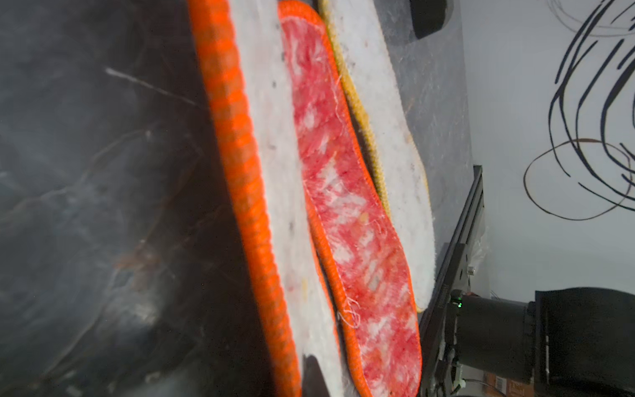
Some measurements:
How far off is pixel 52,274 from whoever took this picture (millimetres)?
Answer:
Its depth is about 55 millimetres.
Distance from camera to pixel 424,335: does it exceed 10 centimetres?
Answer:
Yes
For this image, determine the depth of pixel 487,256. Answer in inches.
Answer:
I'd say 22.6 inches.
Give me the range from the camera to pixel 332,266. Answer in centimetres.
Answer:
I'd estimate 13.3 centimetres.
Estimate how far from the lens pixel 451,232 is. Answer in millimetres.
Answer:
I'd say 348 millimetres.
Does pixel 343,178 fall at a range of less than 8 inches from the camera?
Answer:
Yes
